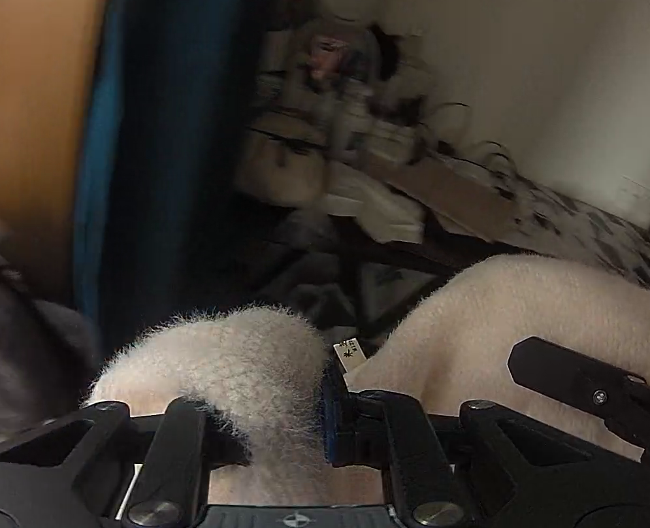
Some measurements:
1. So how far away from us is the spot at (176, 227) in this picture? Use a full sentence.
Measured from the camera, the spot at (176, 227) is 21.3 in away.
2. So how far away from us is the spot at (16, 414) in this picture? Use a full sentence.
Measured from the camera, the spot at (16, 414) is 16.9 in away.
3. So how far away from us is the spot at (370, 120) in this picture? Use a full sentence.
Measured from the camera, the spot at (370, 120) is 45.0 in away.
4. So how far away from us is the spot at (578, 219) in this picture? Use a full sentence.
Measured from the camera, the spot at (578, 219) is 56.3 in away.
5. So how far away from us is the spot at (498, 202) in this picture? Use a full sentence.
Measured from the camera, the spot at (498, 202) is 46.8 in away.
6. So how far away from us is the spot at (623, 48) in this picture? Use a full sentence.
Measured from the camera, the spot at (623, 48) is 49.1 in away.
